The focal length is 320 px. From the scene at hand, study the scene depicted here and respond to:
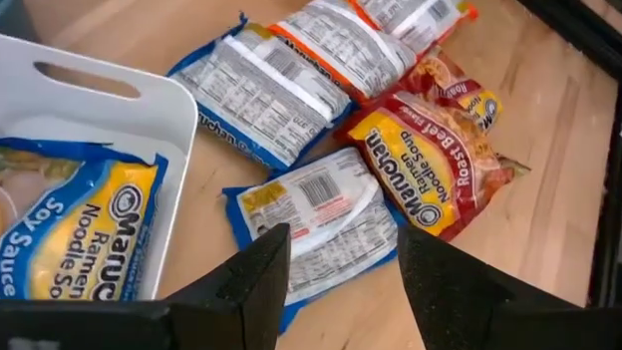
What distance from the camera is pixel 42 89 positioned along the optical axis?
0.657 feet

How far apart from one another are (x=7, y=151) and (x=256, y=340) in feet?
0.837

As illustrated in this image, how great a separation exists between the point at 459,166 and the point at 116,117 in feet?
0.863

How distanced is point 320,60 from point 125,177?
18.7 cm

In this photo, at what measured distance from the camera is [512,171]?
27.0cm

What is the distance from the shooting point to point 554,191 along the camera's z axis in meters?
0.392

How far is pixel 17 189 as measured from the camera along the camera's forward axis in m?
0.215

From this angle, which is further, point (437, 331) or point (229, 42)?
point (229, 42)

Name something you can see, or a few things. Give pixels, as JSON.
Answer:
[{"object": "white bin", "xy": [110, 86]}]

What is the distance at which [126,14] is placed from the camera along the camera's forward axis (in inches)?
11.32

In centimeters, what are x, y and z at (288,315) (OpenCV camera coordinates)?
(-1.7, 10.5, 23.9)

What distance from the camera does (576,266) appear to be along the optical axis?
1.199 feet

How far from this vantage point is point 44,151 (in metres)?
0.225

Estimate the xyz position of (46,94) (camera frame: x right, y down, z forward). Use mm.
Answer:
(-168, -51, 204)

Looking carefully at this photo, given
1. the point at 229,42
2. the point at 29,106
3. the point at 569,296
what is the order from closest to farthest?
the point at 29,106
the point at 229,42
the point at 569,296

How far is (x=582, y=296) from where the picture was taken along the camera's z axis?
35.4 centimetres

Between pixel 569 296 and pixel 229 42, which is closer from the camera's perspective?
pixel 229 42

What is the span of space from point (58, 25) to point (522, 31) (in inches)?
22.53
